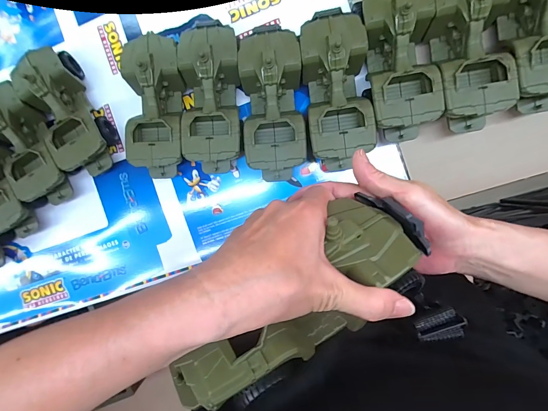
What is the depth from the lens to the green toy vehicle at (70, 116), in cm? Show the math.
Edges: (32, 50), (100, 174)
Real size across the view ≈ 21.1 cm
Apparent size = √((100 − 32)² + (174 − 50)²) = 141 px
Focal length ≈ 320 px
Depth = focal length × real size ÷ apparent size = 320 × 21.1 ÷ 141 = 47.9 cm
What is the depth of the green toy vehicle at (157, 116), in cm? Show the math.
Edges: (150, 32), (158, 178)
Real size across the view ≈ 20.8 cm
Apparent size = √((158 − 150)² + (178 − 32)²) = 146 px
Depth = focal length × real size ÷ apparent size = 320 × 20.8 ÷ 146 = 45.6 cm
